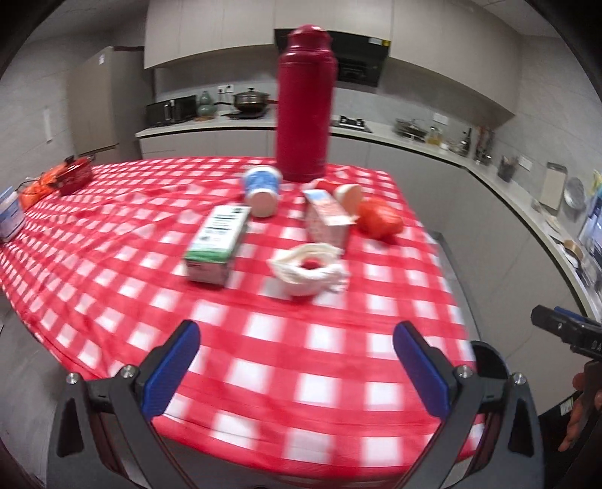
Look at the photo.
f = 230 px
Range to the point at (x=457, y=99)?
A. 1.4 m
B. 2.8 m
A
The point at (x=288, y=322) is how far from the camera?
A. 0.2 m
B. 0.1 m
A
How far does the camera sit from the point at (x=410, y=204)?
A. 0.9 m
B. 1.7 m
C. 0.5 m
B
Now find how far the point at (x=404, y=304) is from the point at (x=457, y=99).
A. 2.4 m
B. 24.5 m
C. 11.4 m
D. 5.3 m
A
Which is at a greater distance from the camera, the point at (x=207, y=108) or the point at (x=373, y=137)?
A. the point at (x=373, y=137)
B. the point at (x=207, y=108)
B
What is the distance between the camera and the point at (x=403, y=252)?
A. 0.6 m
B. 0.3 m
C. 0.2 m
B
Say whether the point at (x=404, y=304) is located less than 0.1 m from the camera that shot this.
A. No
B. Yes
A
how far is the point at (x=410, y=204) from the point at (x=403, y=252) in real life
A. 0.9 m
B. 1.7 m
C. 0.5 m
B
